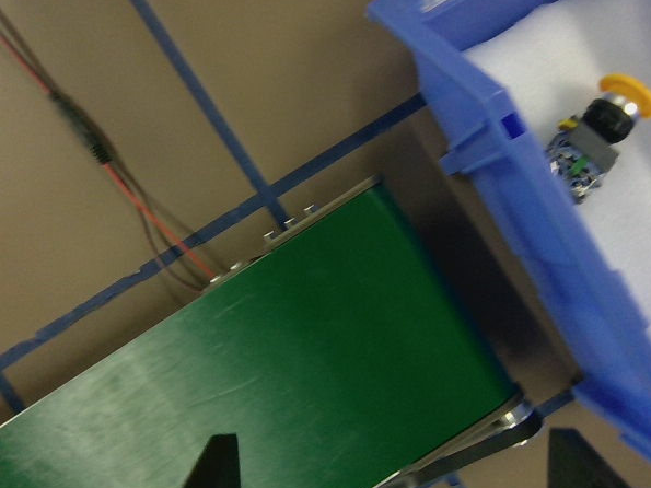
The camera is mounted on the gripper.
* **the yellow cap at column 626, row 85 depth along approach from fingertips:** 0.155 metres
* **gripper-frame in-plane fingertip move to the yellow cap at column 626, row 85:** right 0.149 metres; up 0.143 metres
